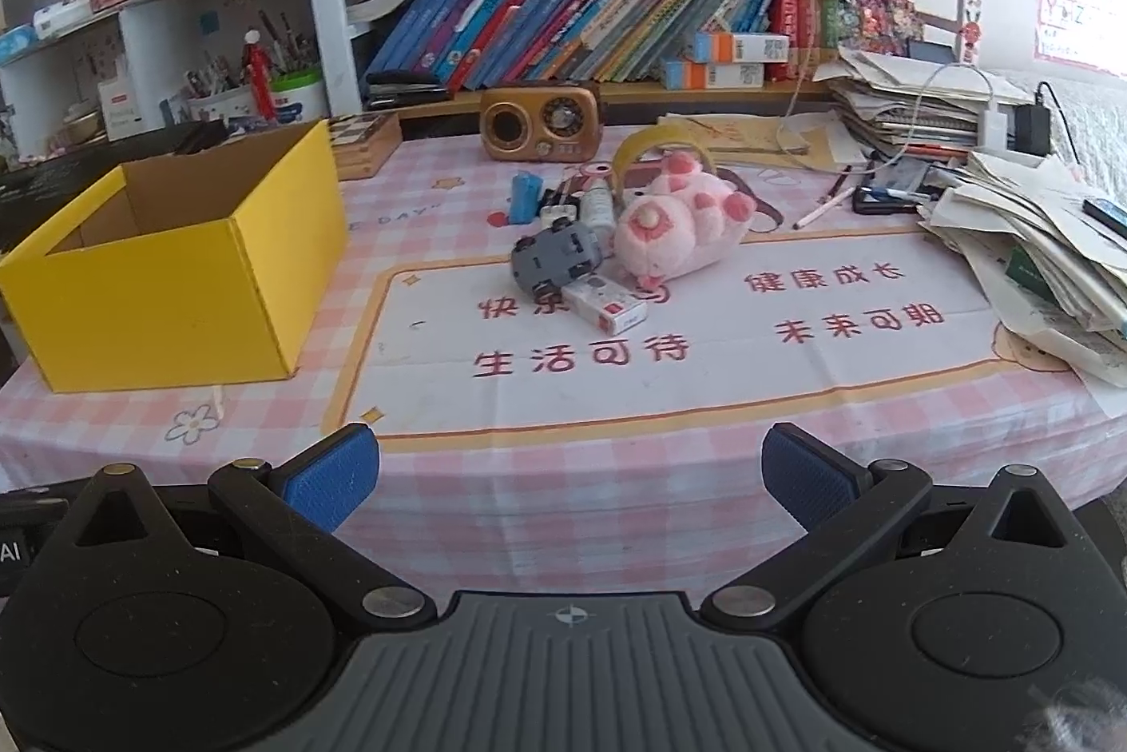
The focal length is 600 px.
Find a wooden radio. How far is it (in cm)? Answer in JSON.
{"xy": [551, 125], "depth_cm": 63.2}
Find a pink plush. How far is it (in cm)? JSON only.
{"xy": [689, 219], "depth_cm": 40.1}
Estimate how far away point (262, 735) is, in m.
0.034
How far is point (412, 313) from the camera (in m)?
0.414
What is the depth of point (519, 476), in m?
0.288
